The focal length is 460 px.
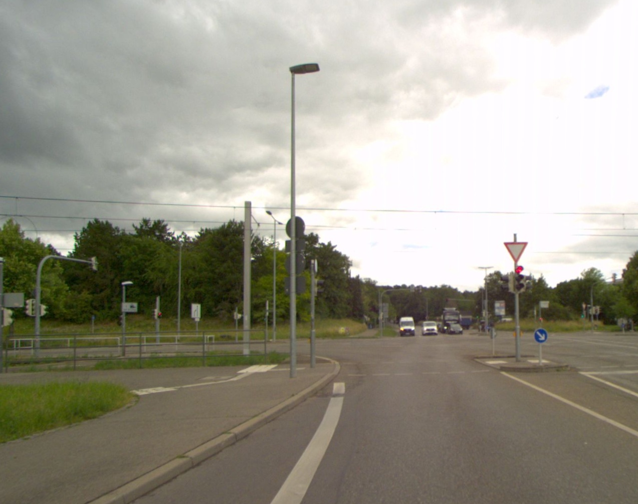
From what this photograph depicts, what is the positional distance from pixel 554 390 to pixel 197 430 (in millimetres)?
6960

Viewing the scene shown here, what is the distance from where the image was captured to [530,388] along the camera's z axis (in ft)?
30.3

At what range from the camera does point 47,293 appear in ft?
139

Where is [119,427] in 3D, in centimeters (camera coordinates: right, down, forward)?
(-308, 284, 780)

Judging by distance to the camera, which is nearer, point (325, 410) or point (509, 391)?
point (325, 410)

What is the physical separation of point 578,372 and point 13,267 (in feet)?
141

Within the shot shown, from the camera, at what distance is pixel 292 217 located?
12275 mm

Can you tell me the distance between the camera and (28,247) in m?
44.2

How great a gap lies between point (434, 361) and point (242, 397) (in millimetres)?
10081

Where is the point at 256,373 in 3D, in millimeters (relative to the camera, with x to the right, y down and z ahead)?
(-1921, 3994, 15258)

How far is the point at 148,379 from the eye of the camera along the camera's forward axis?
593 inches

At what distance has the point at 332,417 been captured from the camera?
7636 millimetres

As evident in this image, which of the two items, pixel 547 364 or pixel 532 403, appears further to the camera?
pixel 547 364

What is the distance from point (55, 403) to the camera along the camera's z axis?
8.85 metres

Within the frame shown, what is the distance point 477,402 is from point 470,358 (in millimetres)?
10655

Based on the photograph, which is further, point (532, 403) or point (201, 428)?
point (532, 403)

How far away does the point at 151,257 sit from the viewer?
70.6 m

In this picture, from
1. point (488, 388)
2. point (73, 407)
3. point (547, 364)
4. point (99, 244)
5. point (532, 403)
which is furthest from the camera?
point (99, 244)

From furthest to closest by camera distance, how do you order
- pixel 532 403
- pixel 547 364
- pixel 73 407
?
pixel 547 364 → pixel 73 407 → pixel 532 403

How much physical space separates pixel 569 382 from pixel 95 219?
8226cm

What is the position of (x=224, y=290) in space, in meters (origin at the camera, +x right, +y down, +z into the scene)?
(-12.68, 6.00, 70.23)

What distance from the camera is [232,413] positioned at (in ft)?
26.6

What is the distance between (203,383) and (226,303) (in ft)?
182
